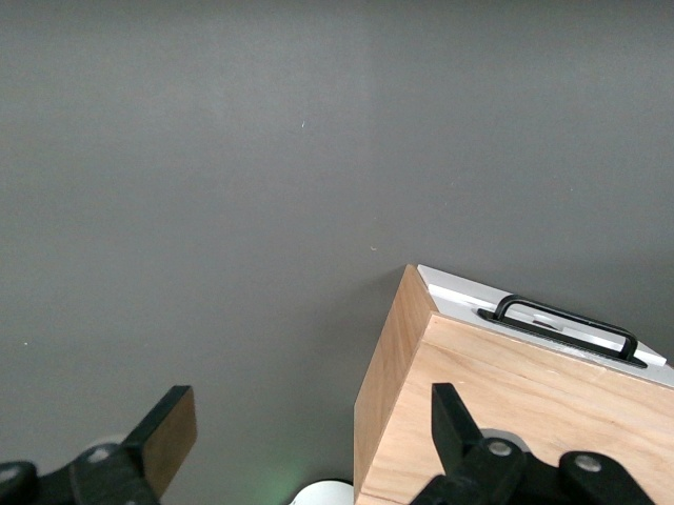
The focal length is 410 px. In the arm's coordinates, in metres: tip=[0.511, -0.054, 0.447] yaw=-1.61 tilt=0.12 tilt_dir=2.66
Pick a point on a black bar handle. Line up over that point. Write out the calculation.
Black bar handle: at (511, 300)
Going straight down, the gripper lands at: (349, 238)
Gap right in the image ≈ 0.186 m
Gap up in the image ≈ -0.047 m
Image right, in the arm's axes = (cos(yaw), sin(yaw)) = (cos(-1.61), sin(-1.61)) = (-0.039, -0.999)
Image up, in the arm's axes = (-sin(yaw), cos(yaw)) = (0.999, -0.039)
Move = gap right × image right + gap up × image up = 0.186 × (-0.039, -0.999) + (-0.047) × (0.999, -0.039) = (-0.054, -0.184) m
Goal = tip + move = (0.511, -0.054) + (-0.054, -0.184) = (0.457, -0.238) m
Distance to move = √((-0.054)² + (-0.184)²) = 0.192 m
Lined up before moving (within 0.02 m)? 0.192 ≥ 0.02, so no
